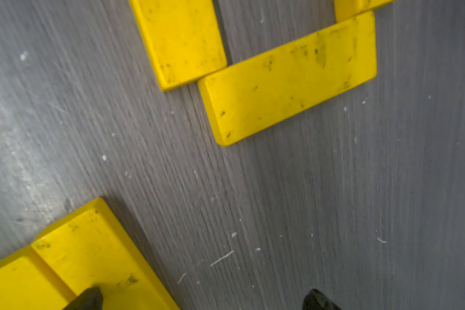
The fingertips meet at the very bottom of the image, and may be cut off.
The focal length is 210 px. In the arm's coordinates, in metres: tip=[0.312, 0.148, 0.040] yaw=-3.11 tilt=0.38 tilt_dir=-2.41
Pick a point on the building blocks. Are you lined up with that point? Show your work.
Building blocks: at (121, 266)
Going straight down, the gripper lands at: (200, 262)
Gap right in the image ≈ -0.040 m
Gap up in the image ≈ 0.014 m
Image right, in the arm's axes = (cos(yaw), sin(yaw)) = (cos(-3.11), sin(-3.11)) = (-1.000, -0.032)
Image up, in the arm's axes = (-sin(yaw), cos(yaw)) = (0.032, -1.000)
Move = gap right * image right + gap up * image up = -0.040 * (-1.000, -0.032) + 0.014 * (0.032, -1.000) = (0.040, -0.013) m
Target = tip + move = (0.312, 0.148) + (0.040, -0.013) = (0.352, 0.135) m
Length of the move = sqrt(0.040^2 + (-0.013)^2) = 0.042 m
Lined up (within 0.02 m)? 0.042 >= 0.02, so no
